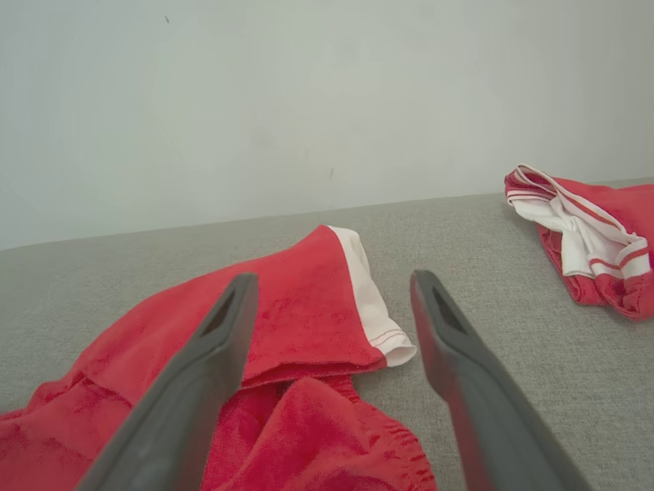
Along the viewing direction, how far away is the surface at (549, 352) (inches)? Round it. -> I'd estimate 8 inches.
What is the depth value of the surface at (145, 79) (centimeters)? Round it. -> 60 centimeters from the camera.
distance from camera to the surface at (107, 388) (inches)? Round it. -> The camera is 8 inches from the surface at (107, 388).
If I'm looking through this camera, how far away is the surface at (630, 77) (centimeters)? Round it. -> It's roughly 48 centimeters from the lens.
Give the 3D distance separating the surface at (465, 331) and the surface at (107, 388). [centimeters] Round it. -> About 21 centimeters.
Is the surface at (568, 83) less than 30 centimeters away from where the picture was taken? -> No.
